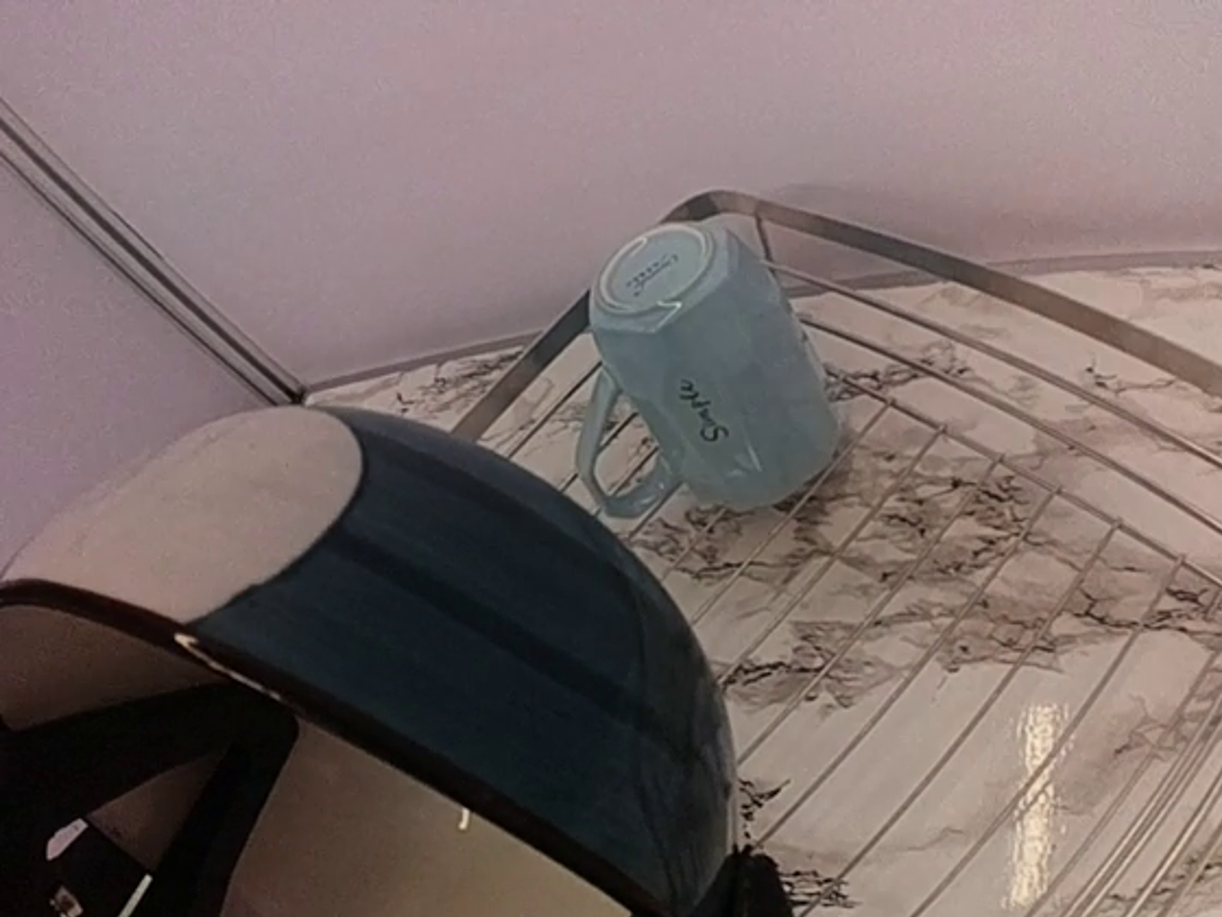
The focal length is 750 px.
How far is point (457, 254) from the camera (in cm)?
49.5
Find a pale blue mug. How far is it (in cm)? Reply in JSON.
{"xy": [705, 348], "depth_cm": 26.2}
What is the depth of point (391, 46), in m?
0.349
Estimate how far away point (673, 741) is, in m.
0.075
